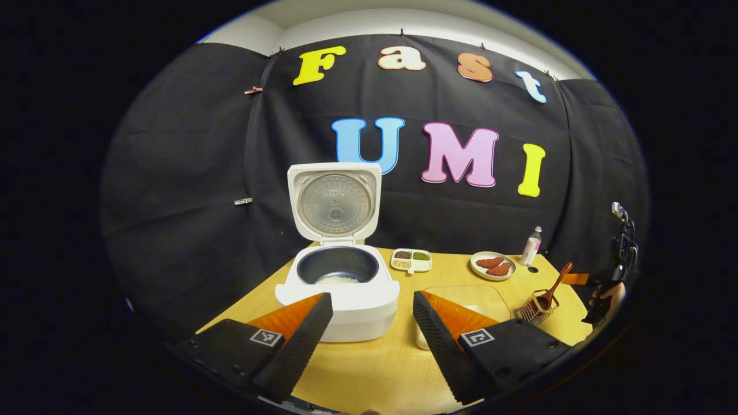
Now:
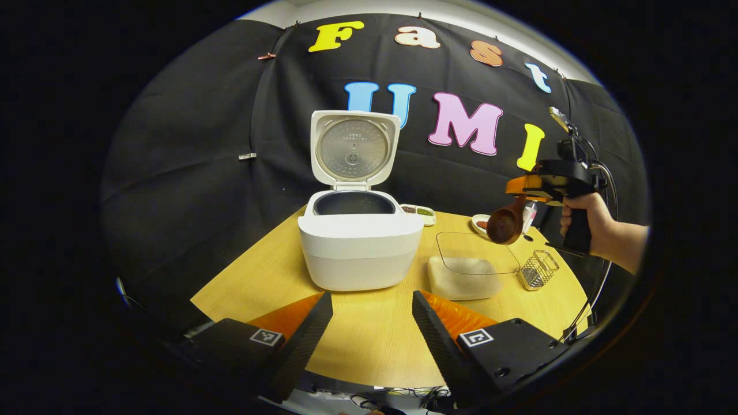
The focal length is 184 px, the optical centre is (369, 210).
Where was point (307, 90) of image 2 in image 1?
[295, 130]
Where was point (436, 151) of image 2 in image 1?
[431, 189]
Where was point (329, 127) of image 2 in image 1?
[307, 184]
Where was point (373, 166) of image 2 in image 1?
[358, 221]
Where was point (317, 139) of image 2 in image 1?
[297, 196]
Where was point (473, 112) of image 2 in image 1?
[467, 141]
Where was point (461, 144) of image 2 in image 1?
[457, 179]
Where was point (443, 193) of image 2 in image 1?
[442, 233]
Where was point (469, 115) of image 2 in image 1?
[463, 145]
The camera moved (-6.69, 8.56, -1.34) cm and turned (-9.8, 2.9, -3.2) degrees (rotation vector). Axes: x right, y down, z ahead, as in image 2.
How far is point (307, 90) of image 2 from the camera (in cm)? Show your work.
In image 1: (295, 130)
Lens distortion: too large to triangulate
Depth by eye ≈ 69.8 cm
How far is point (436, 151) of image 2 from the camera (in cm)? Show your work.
In image 1: (431, 189)
Lens distortion: too large to triangulate
Depth by eye ≈ 74.8 cm
